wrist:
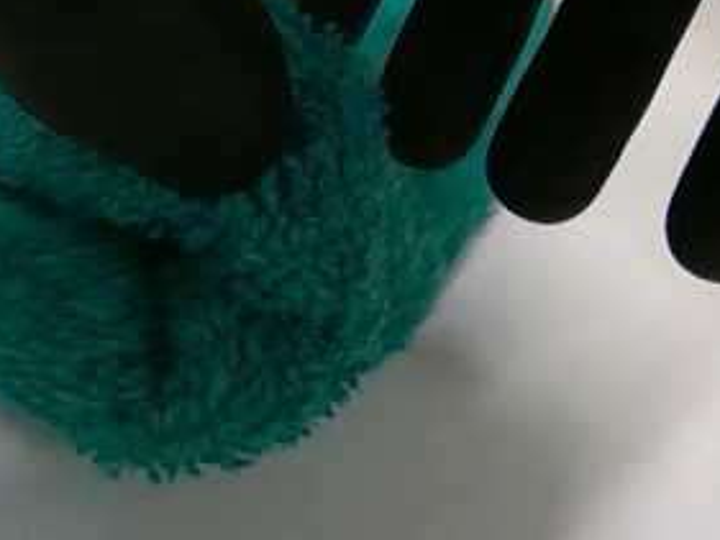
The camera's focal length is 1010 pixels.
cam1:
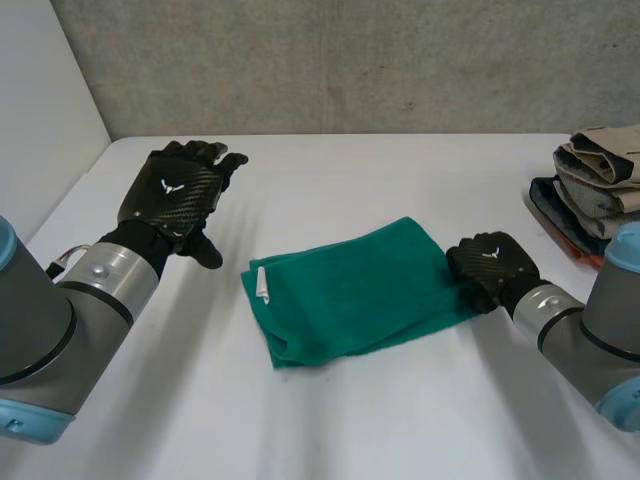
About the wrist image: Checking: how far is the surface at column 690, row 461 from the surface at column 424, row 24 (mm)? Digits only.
112
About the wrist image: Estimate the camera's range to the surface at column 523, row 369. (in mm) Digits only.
197
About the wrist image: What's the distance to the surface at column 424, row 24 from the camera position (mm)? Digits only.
135
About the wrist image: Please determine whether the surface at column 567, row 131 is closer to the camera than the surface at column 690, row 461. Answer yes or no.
yes
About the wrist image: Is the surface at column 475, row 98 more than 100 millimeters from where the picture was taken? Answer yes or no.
yes
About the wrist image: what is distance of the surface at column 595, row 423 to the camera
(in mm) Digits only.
194
